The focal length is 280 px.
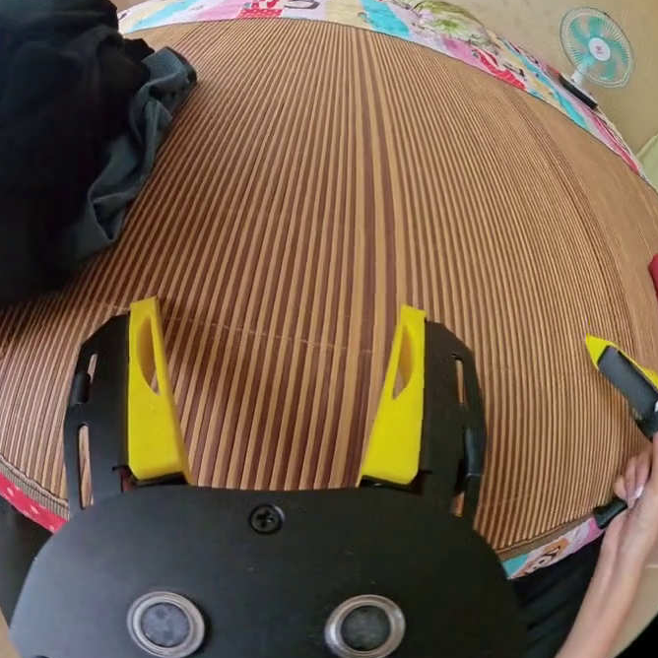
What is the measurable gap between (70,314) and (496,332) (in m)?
0.301

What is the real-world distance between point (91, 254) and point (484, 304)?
28.6 cm

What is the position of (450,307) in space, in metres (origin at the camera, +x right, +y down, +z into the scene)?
(0.082, -0.013, 0.180)

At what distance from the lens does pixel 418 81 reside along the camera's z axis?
0.306m

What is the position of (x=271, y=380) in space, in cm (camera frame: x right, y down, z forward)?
(-3.1, 2.9, 15.0)

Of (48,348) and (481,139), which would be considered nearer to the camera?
(48,348)

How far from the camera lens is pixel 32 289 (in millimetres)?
120

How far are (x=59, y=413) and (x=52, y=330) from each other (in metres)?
0.061

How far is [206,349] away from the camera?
0.149 m

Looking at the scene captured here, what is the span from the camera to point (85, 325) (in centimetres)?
14.0

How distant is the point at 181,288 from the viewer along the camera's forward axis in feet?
0.517

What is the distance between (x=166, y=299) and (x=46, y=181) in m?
0.112

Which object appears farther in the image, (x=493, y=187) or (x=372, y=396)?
(x=493, y=187)

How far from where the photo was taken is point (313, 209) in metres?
0.191

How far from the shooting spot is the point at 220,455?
13.3 cm

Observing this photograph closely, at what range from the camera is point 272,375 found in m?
0.151

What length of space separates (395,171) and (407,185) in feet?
0.059

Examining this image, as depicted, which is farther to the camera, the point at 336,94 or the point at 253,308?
the point at 336,94

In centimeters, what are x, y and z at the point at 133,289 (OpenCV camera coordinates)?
(-12.8, -2.5, 15.3)

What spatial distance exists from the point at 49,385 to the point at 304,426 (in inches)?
6.82

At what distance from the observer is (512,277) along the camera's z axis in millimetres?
199
